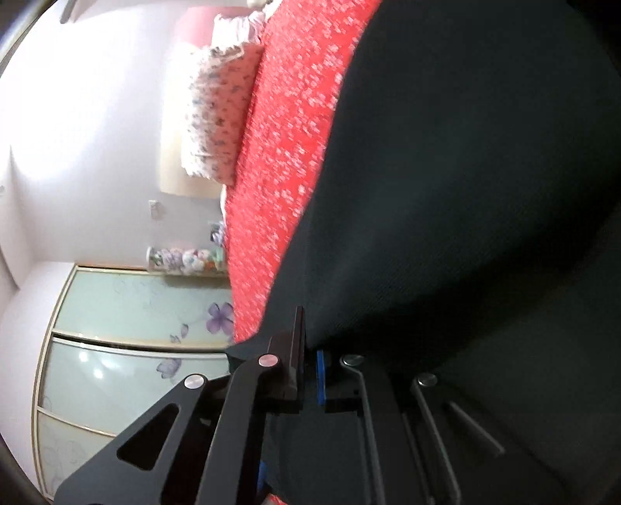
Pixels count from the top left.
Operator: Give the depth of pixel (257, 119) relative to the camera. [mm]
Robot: 641 mm
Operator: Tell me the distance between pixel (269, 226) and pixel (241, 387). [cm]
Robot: 36.4 cm
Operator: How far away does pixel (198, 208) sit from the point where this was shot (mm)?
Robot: 1928 mm
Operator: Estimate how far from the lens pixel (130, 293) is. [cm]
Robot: 182.0 cm
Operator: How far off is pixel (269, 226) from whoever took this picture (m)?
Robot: 0.412 m
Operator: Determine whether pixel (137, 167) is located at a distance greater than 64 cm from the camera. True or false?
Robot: true
